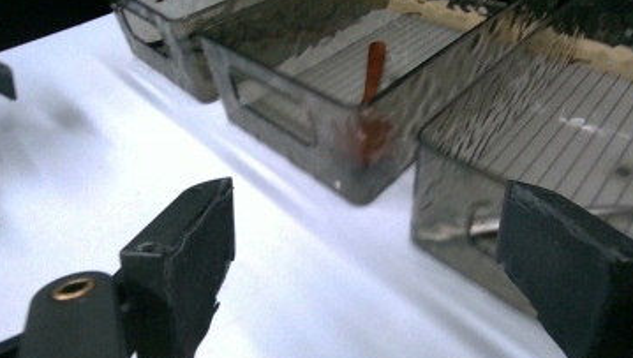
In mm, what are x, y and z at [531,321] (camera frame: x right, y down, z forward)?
(102, 67, 178)

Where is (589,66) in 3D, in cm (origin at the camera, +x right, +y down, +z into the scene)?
(23.1, -9.6, 31.4)

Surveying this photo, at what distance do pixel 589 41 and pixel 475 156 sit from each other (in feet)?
0.556

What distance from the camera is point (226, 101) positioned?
293mm

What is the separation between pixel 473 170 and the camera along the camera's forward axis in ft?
0.503

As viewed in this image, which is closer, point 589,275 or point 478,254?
point 589,275

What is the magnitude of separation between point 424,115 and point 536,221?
160 millimetres

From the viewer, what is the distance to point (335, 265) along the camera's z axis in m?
0.212

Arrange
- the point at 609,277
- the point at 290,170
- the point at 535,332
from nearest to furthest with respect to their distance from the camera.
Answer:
1. the point at 609,277
2. the point at 535,332
3. the point at 290,170

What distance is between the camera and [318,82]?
340mm

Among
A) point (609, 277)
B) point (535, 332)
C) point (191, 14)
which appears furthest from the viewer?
point (191, 14)

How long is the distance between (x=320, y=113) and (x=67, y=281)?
0.513 feet

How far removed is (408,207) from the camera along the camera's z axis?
23.4 centimetres

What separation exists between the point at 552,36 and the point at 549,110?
0.187 feet

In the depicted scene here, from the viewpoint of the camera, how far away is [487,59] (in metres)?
0.261

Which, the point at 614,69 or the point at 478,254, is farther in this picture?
the point at 614,69

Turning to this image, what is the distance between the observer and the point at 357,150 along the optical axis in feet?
0.673

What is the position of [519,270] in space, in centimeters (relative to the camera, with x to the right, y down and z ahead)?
(4.8, 2.2, 8.9)

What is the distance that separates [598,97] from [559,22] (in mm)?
79

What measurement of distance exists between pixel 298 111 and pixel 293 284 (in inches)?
6.06

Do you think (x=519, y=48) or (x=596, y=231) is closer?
(x=596, y=231)

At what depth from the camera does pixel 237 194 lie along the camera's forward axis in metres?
0.259

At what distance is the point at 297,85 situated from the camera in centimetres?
20.3
